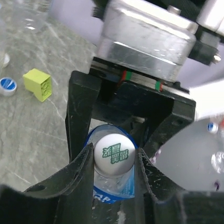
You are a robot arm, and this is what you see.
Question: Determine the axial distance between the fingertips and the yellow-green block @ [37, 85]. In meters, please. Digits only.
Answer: 0.220

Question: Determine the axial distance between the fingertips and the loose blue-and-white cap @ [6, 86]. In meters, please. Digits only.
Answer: 0.208

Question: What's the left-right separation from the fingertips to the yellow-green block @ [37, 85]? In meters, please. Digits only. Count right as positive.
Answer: -0.160

